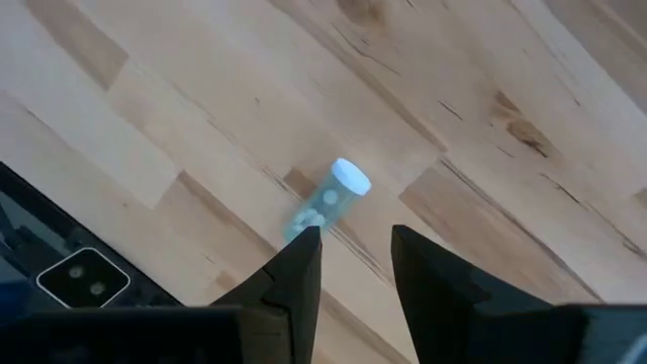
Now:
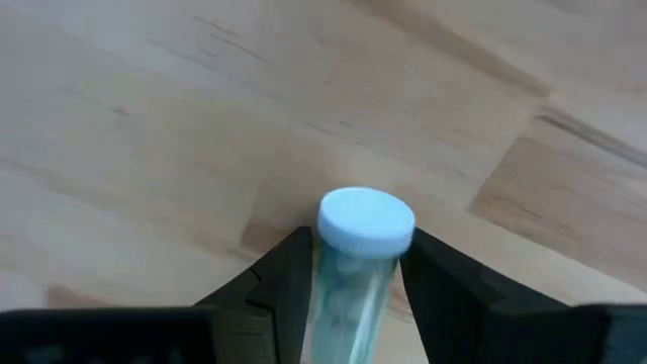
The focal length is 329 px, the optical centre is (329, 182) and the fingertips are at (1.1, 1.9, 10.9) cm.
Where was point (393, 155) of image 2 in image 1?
[368, 154]
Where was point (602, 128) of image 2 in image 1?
[470, 177]
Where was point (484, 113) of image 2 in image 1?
[414, 150]
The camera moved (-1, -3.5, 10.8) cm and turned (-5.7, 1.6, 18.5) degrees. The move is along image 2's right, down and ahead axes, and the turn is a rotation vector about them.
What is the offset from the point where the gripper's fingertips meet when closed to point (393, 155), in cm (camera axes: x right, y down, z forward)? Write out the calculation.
Match in image 1: (368, 154)
Lens distortion: small
With the camera's turn undone = (368, 154) rotated by (5.7, -1.6, -18.5) degrees = (343, 112)
Shift in x = 343 − 393 = -50 px
Pixels from centre = 343 − 329 = 14 px
Depth = (focal length × move right − pixels from centre × move ahead) ÷ shift = (329 × (-1) − 14 × 10.8) ÷ (-50) = (-329 − 151.2) ÷ (-50) = -480.2 ÷ (-50) = 9.6 cm
Right of the camera = (x − centre x) × depth ÷ focal length = (393 − 329) × 9.6 ÷ 329 = 1.9 cm
Down from the camera = (y − centre y) × depth ÷ focal length = (155 − 182) × 9.6 ÷ 329 = -0.8 cm
Offset = (right, down, depth) − fingertips = (1.9, -0.8, 9.6) − (1.1, 1.9, 10.9) = (0.8, -2.7, -1.3) cm
Between the fingers? no
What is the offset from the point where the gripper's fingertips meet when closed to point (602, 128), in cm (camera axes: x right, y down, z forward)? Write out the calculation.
Match in image 1: (470, 177)
Lens distortion: small
With the camera's turn undone = (470, 177) rotated by (5.7, -1.6, -18.5) degrees = (447, 102)
Shift in x = 447 − 602 = -155 px
Pixels from centre = 447 − 329 = 118 px
Depth = (focal length × move right − pixels from centre × move ahead) ÷ shift = (329 × (-1) − 118 × 10.8) ÷ (-155) = (-329 − 1274.4) ÷ (-155) = -1603.4 ÷ (-155) = 10.3 cm
Right of the camera ≈ 8.7 cm
Down from the camera ≈ -1.7 cm
Offset = (right, down, depth) − fingertips = (8.7, -1.7, 10.3) − (1.1, 1.9, 10.9) = (7.6, -3.6, -0.6) cm
Between the fingers? no
